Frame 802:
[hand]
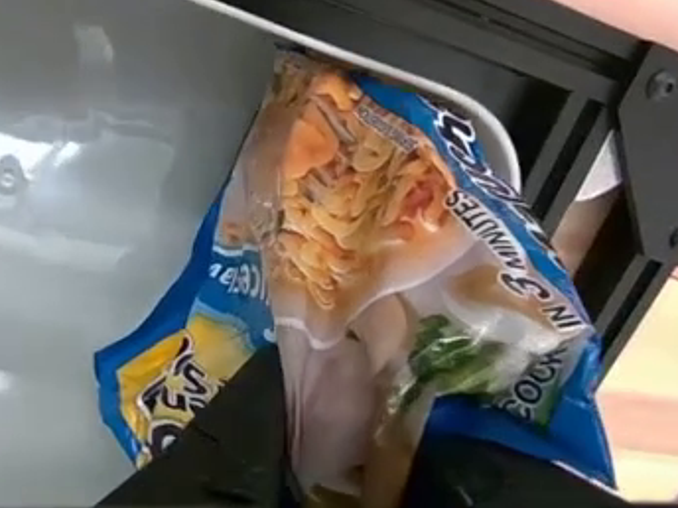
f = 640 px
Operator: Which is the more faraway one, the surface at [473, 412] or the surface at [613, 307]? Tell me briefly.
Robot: The surface at [613, 307] lies farther out.
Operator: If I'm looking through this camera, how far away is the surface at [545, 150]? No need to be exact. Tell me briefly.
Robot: Roughly 19 cm.
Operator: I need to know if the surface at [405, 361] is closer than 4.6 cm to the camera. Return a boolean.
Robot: false
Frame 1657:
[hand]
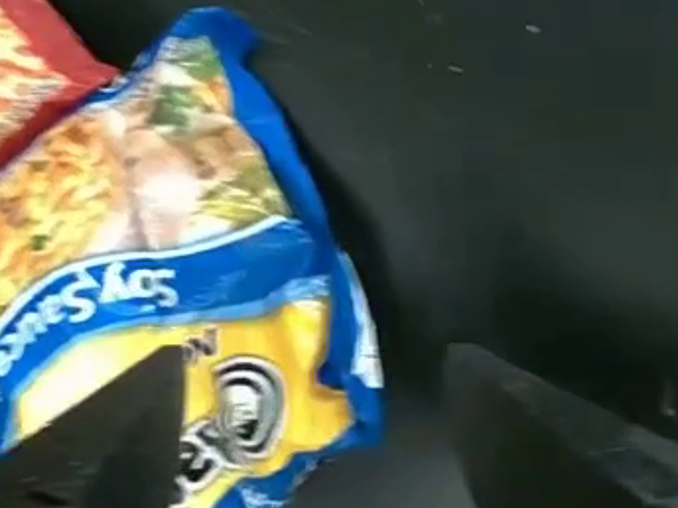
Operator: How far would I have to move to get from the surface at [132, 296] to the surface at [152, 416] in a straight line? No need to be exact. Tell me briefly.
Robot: It comes to 7 cm.
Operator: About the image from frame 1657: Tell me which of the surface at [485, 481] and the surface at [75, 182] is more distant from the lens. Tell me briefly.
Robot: The surface at [75, 182] is farther.
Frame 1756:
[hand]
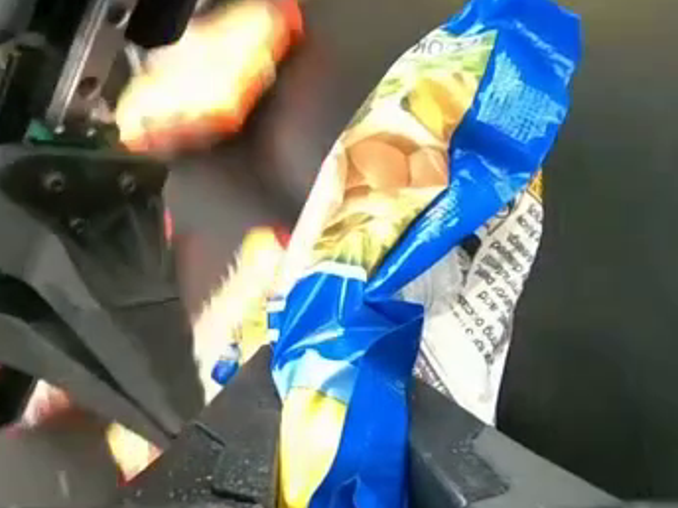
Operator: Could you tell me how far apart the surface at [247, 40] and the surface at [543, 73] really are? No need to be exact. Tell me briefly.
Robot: Around 37 cm, point to point.
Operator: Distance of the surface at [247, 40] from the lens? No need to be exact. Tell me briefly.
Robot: 44 cm.
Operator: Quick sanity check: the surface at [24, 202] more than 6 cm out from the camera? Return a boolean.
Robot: true
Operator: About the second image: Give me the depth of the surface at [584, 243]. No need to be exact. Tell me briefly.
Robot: About 15 cm from the camera.
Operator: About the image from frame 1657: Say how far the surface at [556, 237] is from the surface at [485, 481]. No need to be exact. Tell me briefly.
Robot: I'd say 7 cm.
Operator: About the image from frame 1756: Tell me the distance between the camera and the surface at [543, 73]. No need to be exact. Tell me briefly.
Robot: Around 10 cm.
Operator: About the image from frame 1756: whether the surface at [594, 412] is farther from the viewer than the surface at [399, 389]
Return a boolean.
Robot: true
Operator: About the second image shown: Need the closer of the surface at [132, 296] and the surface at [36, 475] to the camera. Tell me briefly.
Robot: The surface at [36, 475] is closer to the camera.
